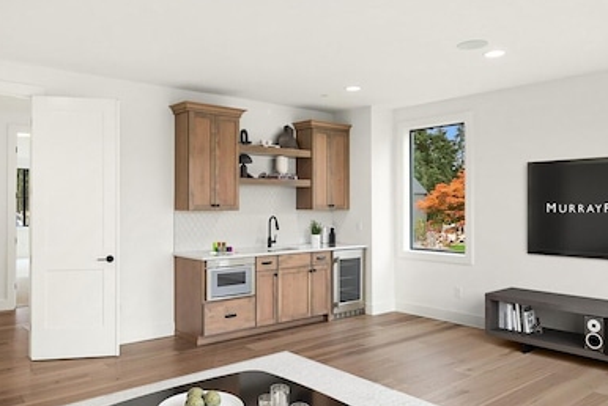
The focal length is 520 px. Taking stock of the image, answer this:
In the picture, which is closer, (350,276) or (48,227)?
(48,227)

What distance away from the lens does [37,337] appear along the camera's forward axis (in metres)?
4.39

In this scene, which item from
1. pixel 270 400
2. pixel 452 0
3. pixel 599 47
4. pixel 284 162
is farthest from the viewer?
pixel 284 162

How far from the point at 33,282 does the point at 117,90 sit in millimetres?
2014

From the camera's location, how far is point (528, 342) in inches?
192

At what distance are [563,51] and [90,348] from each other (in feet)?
15.6

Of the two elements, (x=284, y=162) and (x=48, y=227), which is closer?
(x=48, y=227)

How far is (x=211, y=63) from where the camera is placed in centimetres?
457

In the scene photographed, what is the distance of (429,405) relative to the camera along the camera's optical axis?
11.6ft

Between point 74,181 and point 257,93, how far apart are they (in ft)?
7.29

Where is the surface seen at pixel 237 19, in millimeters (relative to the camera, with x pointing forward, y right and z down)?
(3537, -456, -1221)

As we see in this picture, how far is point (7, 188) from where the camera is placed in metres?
6.73

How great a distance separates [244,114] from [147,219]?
1.75m

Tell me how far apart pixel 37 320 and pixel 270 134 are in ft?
11.1

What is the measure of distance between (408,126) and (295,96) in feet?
5.26

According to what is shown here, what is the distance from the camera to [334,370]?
14.1ft

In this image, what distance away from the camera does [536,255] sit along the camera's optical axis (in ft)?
18.0

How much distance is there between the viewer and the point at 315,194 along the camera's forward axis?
6.48m

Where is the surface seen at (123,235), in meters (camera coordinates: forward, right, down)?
(5.07, -1.81, 0.33)

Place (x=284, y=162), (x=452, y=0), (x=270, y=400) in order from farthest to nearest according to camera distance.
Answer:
(x=284, y=162)
(x=452, y=0)
(x=270, y=400)

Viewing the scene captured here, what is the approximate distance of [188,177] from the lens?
5260mm

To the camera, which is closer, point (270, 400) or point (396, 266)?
point (270, 400)

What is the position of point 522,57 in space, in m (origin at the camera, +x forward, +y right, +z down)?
(4.57, 1.81, -1.20)
